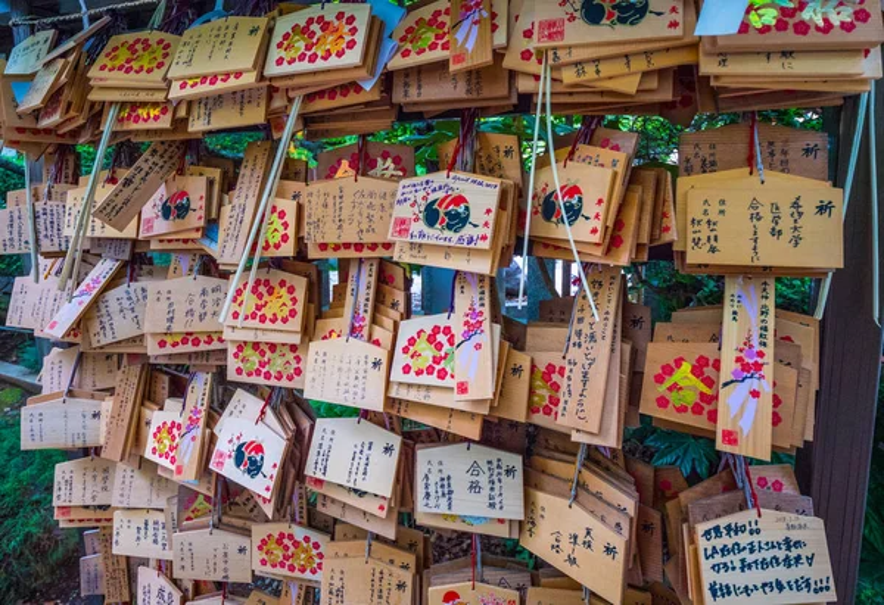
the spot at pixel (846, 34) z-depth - 0.71 m
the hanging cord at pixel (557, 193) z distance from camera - 0.82 m
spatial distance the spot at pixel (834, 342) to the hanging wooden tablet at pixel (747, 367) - 0.15 m
